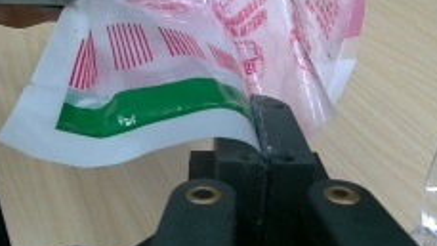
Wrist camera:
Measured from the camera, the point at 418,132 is 33.1 cm away.
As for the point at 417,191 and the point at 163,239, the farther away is the point at 417,191.
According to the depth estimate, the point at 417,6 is 45.6 cm from the camera.
